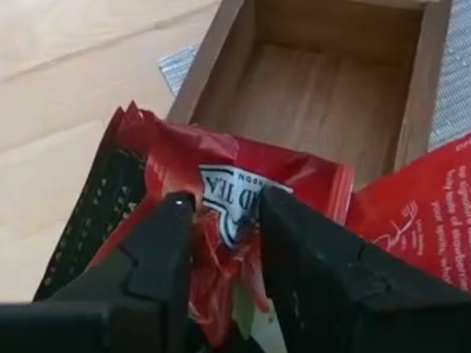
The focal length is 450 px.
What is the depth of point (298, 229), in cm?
8.2
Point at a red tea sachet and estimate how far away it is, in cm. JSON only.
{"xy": [214, 165], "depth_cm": 10.4}
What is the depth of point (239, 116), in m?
0.19
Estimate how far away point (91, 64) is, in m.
0.23
